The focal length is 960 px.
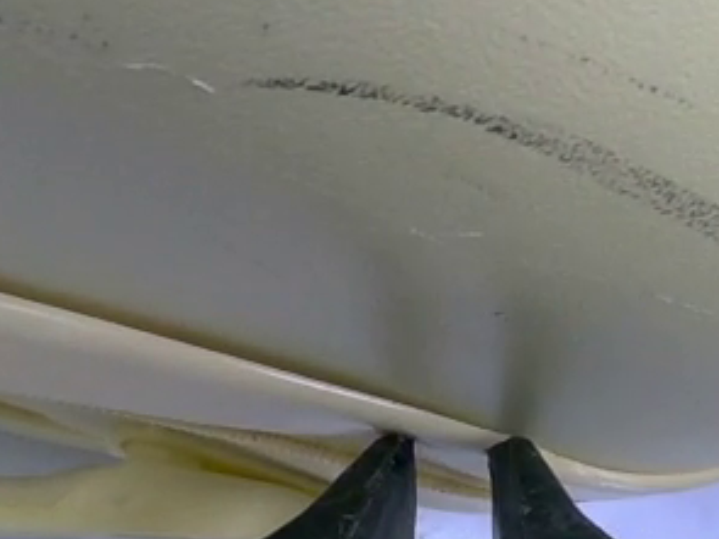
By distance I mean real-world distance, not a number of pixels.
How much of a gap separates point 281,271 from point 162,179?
0.019m

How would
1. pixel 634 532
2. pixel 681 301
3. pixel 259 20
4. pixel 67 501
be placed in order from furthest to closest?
1. pixel 634 532
2. pixel 67 501
3. pixel 681 301
4. pixel 259 20

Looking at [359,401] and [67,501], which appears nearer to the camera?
[359,401]

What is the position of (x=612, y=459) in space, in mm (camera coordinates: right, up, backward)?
(43, -33, -160)

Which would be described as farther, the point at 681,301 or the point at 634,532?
the point at 634,532

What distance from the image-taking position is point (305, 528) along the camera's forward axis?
10.3cm

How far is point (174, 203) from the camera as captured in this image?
0.351 ft

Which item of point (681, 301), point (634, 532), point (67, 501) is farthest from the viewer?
point (634, 532)

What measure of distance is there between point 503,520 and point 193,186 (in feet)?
0.172

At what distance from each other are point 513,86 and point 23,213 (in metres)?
0.054

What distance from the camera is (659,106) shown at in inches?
3.94

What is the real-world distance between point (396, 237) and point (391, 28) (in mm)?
27

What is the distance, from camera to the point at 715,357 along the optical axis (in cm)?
13.0

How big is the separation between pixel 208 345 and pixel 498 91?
5.4cm

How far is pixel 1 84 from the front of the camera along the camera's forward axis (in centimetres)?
9.5

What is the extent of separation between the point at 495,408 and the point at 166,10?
0.079 meters

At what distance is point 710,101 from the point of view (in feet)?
0.330

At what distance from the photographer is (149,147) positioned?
3.97 inches

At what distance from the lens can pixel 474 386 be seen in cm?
13.9

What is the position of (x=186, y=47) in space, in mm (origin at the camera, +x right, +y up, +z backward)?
(-16, 20, -93)

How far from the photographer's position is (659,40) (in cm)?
9.7

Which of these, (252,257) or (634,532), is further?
(634,532)

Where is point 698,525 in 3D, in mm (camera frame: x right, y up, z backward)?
(135, -103, -367)
